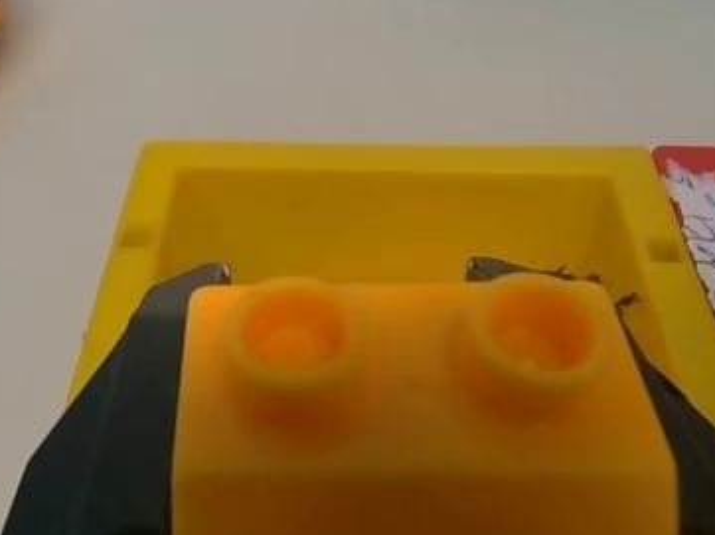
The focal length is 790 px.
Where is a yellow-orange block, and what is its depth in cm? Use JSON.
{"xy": [425, 478], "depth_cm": 5.7}
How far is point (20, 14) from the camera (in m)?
0.443
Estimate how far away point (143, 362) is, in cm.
7.2
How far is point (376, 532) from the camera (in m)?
0.058
